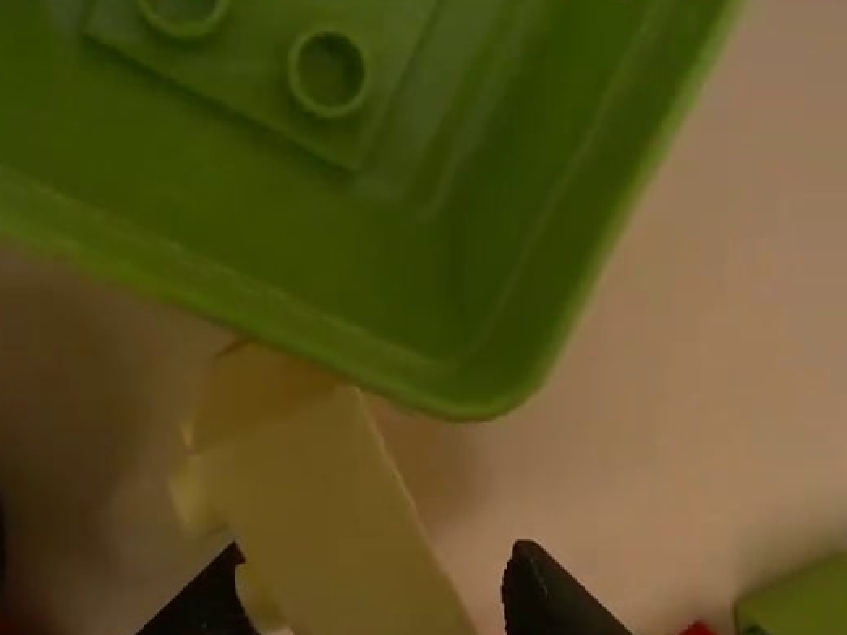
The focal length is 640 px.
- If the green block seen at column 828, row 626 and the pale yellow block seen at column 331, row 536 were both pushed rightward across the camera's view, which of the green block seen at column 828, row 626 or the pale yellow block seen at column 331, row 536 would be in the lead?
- the green block
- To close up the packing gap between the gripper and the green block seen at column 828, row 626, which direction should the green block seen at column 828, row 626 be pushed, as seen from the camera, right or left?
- left
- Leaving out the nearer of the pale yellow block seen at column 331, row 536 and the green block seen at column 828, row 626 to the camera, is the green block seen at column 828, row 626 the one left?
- yes
